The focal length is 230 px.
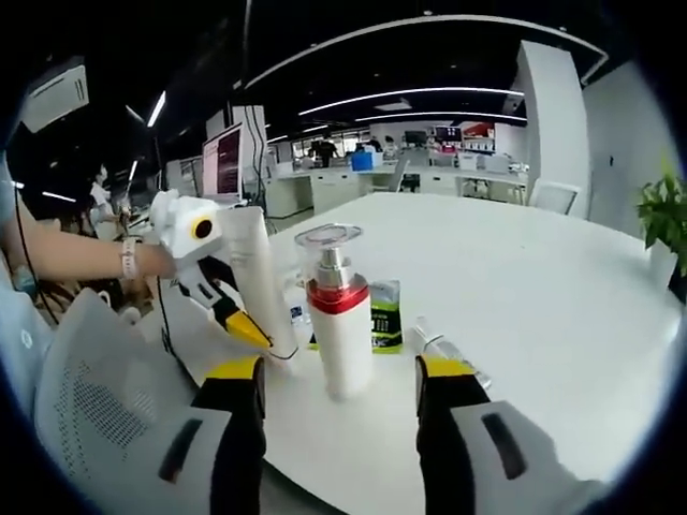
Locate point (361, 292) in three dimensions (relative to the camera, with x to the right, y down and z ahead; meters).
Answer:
(0.014, 0.023, 0.152)

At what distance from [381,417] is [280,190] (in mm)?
3797

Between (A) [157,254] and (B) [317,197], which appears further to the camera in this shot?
(B) [317,197]

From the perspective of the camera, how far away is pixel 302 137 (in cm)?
478.8

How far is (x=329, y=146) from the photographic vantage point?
13.745 ft

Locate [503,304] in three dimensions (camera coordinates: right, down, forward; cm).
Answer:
(25.2, 7.2, 27.9)

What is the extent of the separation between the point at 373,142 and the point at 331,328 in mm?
5519

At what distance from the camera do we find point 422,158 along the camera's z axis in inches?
149.48

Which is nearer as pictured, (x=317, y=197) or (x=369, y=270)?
(x=369, y=270)

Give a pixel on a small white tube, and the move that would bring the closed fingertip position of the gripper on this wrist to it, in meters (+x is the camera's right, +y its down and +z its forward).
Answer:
(446, 349), offset (0.097, 0.038, 0.074)

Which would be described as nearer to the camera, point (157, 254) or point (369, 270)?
point (157, 254)

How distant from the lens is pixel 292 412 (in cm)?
18.5

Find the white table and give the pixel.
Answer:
(537,310)

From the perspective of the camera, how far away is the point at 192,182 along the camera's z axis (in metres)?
3.995

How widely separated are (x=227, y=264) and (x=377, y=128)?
5.686 meters

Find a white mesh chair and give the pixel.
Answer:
(96, 396)

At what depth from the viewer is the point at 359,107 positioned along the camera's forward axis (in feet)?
14.667

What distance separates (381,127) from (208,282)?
18.738ft

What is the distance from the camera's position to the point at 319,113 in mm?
4479

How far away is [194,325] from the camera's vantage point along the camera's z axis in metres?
0.319
